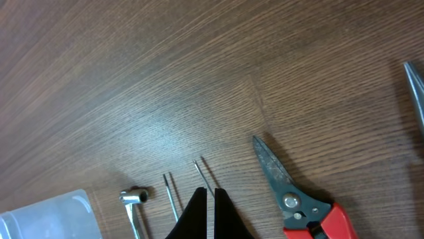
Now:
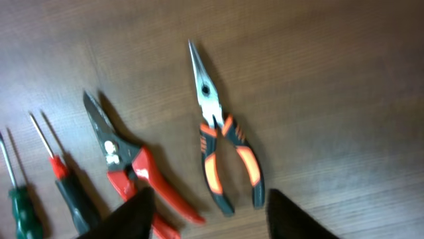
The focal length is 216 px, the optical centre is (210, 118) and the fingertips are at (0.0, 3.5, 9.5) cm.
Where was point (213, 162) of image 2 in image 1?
out of view
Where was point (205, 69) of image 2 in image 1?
out of view
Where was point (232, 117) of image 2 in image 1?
out of view
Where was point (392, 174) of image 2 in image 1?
out of view
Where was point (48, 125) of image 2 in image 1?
[209, 171]
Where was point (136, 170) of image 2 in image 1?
[326, 231]
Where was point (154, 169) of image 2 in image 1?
[353, 235]
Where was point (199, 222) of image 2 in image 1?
out of view
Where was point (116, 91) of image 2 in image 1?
[288, 131]
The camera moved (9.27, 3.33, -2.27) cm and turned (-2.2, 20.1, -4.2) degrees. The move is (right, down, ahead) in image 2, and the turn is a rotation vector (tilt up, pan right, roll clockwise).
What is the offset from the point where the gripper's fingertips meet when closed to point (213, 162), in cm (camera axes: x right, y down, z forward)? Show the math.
In image 1: out of view, so can't triangulate
Depth by eye ≈ 19.8 cm
Right of the camera = (x - centre x) · depth / focal length = (213 - 210) · 19.8 / 216 = 0.3 cm
Down from the camera = (y - centre y) · depth / focal length = (162 - 118) · 19.8 / 216 = 4.0 cm
From the fingertips = (right, down, depth) - fingertips = (0.3, 4.0, 19.8) - (0.0, 3.5, 9.5) = (0.3, 0.5, 10.3) cm
Would the fingertips close on that exact spot? no
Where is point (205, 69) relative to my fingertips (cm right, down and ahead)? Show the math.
In image 1: out of view, so can't triangulate
Depth by eye ≈ 19.8 cm
Right of the camera = (x - centre x) · depth / focal length = (205 - 210) · 19.8 / 216 = -0.5 cm
Down from the camera = (y - centre y) · depth / focal length = (69 - 118) · 19.8 / 216 = -4.5 cm
From the fingertips = (right, down, depth) - fingertips = (-0.5, -4.5, 19.8) - (0.0, 3.5, 9.5) = (-0.5, -8.0, 10.3) cm
Would the fingertips close on that exact spot? no
